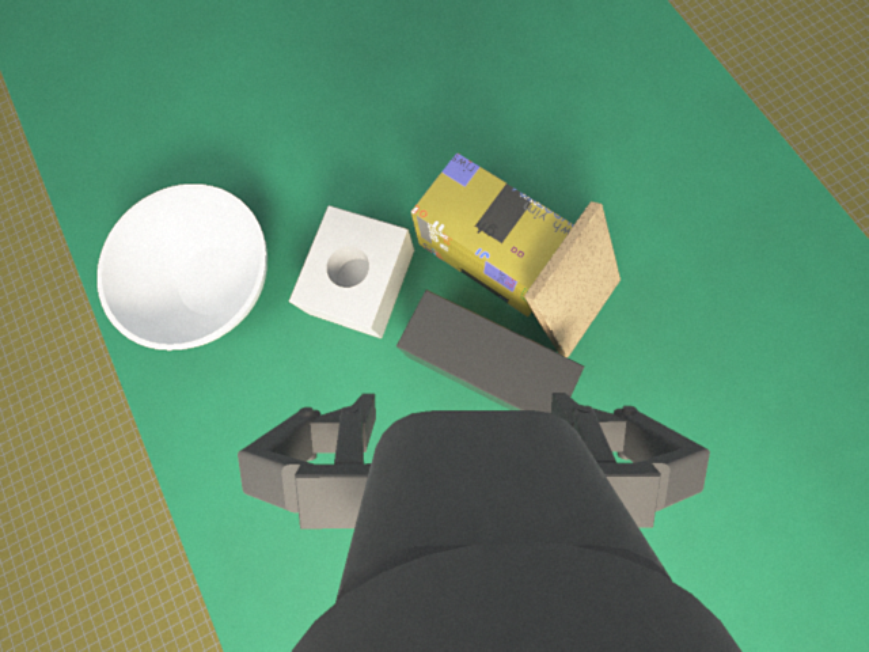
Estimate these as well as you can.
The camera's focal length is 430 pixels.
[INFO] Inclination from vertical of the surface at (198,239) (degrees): 50°
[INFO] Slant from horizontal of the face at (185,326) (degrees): 45°
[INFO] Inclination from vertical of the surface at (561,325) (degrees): 31°
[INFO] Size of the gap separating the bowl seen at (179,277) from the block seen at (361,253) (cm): 2.0 cm
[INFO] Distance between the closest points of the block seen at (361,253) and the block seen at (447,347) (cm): 2.2 cm
